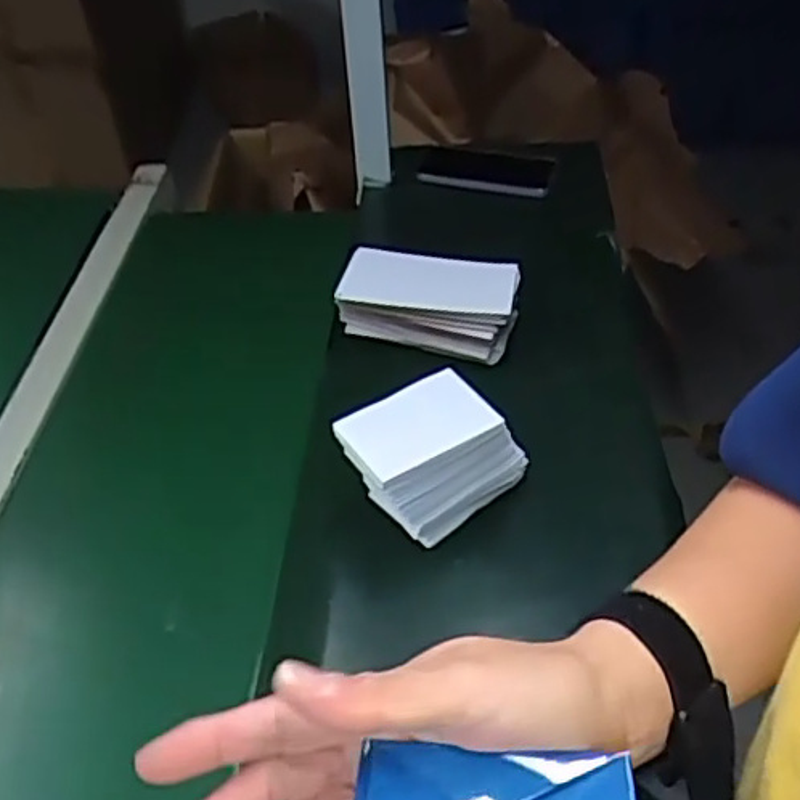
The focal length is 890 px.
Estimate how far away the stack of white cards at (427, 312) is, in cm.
87.7
